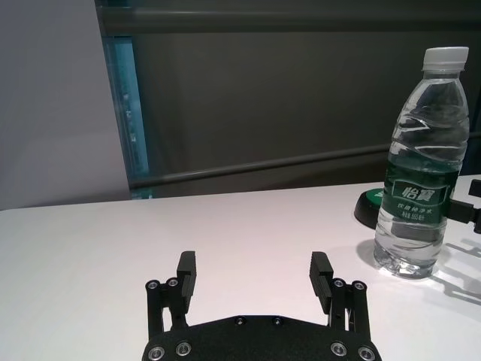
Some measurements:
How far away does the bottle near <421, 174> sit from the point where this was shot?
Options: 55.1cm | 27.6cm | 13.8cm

27.6cm

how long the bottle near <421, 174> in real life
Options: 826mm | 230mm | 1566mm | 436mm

230mm

